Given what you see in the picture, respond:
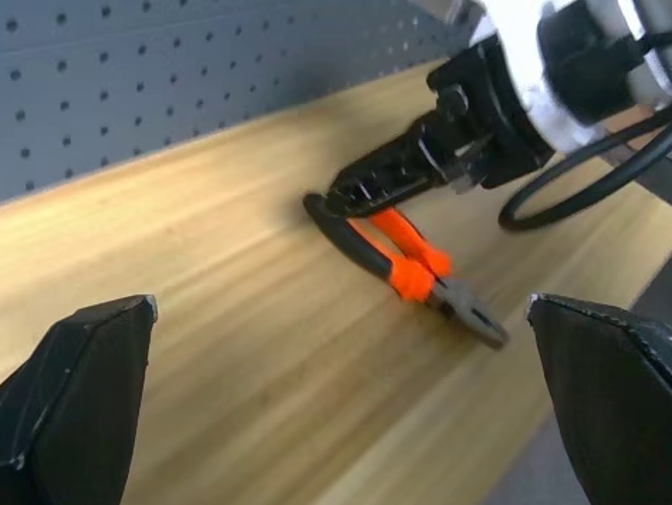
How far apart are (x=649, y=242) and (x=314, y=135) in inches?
11.61

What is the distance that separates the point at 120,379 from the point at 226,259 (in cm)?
24.8

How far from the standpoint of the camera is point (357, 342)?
31.7 centimetres

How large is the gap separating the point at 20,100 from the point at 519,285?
0.325 metres

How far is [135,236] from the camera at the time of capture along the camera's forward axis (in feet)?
1.055

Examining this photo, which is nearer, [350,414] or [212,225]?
[350,414]

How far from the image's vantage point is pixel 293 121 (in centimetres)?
44.7

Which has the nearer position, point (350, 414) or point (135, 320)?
point (135, 320)

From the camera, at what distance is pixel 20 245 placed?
0.961ft

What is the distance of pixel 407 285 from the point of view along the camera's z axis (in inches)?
13.45

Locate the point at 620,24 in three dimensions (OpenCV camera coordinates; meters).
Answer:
(0.099, -0.079, 0.202)

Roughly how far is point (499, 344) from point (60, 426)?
300 millimetres

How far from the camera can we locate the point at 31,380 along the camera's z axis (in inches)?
2.65

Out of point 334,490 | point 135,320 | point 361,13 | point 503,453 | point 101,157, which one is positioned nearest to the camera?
point 135,320

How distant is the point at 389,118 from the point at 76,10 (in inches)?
11.28

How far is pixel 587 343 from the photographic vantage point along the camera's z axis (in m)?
0.090

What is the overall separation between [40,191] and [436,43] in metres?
0.421

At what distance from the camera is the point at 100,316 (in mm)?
83

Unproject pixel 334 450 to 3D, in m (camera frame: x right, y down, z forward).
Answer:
(-0.001, 0.096, 0.269)

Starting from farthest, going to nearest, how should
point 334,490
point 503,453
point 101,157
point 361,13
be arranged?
point 361,13 → point 101,157 → point 503,453 → point 334,490

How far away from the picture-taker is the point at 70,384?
67 mm

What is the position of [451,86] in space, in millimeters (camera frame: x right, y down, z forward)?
(49, -71, 245)
